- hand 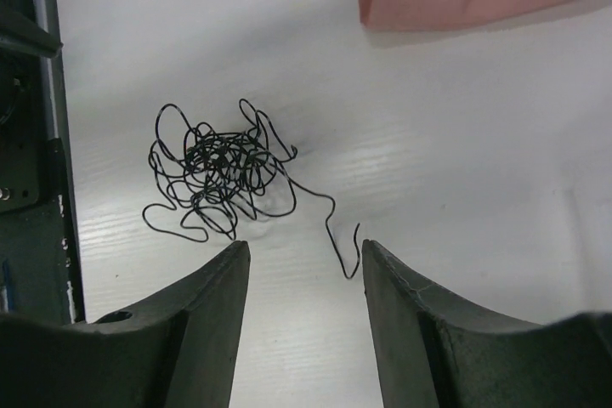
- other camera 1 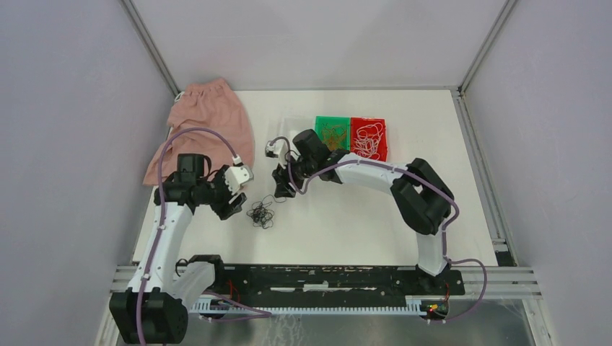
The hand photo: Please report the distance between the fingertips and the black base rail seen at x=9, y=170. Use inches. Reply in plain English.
Measured at the fingertips, my distance to the black base rail seen at x=9, y=170 is 11.2 inches.
